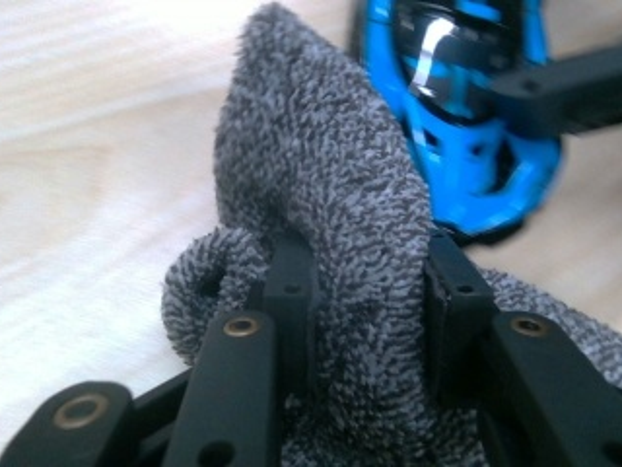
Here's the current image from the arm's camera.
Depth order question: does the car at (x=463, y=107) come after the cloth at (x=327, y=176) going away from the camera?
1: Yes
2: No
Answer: 1
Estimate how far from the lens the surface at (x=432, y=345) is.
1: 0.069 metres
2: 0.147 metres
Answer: 1
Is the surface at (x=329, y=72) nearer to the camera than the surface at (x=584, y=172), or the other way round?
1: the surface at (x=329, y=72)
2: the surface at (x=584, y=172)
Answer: 1
